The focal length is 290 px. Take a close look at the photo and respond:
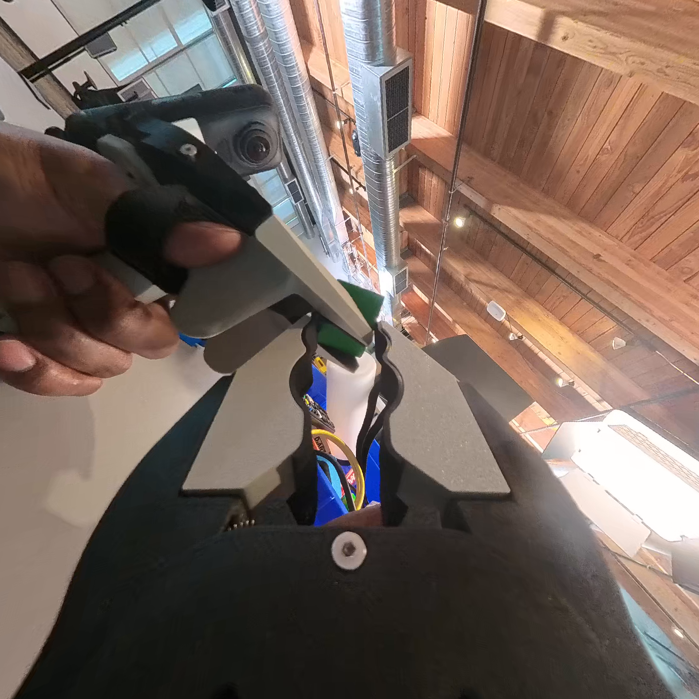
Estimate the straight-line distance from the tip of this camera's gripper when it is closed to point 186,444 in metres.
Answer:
0.10

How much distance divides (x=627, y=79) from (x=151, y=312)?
2909 millimetres

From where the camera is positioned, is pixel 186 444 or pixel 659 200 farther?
pixel 659 200

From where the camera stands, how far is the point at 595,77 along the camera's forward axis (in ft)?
6.18

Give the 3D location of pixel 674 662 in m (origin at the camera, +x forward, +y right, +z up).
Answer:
(3.938, 4.363, -4.206)

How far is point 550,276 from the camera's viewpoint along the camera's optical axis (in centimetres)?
319.1

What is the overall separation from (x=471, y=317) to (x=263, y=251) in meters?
5.28

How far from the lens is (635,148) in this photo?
6.399 feet

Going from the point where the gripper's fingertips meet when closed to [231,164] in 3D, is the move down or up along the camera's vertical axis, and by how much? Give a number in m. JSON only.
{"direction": "up", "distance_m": 0.104}

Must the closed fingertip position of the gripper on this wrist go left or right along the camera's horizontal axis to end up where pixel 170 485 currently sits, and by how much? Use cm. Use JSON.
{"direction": "left", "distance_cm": 3.7}

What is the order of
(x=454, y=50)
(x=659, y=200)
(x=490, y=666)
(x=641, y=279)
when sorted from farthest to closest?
(x=454, y=50) → (x=641, y=279) → (x=659, y=200) → (x=490, y=666)

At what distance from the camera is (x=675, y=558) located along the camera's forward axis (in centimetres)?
55.3

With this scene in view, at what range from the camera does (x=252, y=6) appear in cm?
366.2

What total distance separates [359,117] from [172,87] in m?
3.95

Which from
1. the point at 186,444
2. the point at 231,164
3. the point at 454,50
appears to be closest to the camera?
the point at 186,444

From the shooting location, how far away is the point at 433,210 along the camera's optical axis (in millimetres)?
4211

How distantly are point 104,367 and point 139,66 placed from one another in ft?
21.79

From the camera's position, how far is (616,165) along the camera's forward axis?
2091mm

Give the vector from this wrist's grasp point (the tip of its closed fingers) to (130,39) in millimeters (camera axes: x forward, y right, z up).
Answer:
(3948, -3065, 4318)

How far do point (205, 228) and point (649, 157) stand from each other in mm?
2962

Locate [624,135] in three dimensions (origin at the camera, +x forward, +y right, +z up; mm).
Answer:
(1949, 1825, 1424)

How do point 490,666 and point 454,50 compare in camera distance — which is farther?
point 454,50

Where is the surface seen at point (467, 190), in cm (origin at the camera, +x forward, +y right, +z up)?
(287.8, 116.0, 155.6)

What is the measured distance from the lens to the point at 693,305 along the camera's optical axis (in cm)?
210.7

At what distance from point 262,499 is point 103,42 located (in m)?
5.27

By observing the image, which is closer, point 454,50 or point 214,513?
point 214,513

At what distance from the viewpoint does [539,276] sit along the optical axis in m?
3.32
